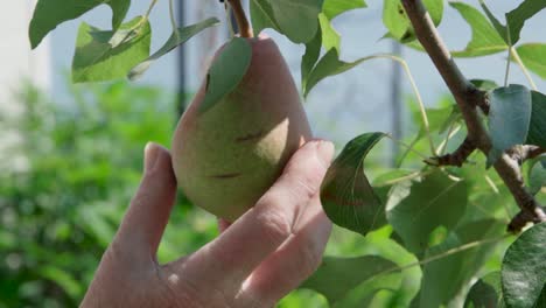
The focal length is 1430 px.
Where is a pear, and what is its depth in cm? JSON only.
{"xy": [242, 137], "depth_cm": 68.9}
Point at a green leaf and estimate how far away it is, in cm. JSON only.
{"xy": [352, 188], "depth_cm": 66.1}
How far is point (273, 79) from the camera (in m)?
0.709
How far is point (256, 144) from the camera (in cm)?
69.2
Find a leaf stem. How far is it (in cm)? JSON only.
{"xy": [417, 95], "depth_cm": 74.6}
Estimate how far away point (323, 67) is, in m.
0.702
